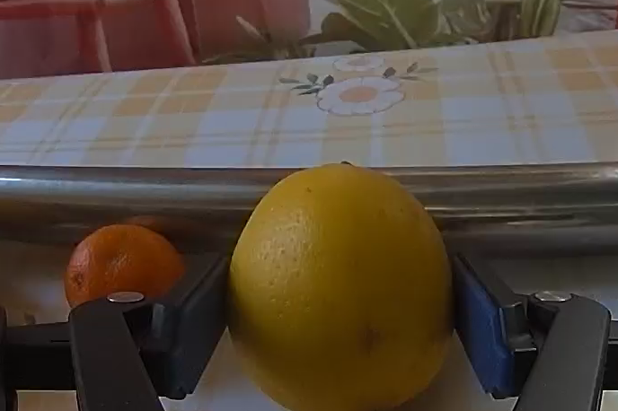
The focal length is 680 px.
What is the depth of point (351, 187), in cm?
13.0
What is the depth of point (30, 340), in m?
0.086
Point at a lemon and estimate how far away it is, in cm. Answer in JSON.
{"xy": [338, 290], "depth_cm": 11.6}
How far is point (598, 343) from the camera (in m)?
0.083
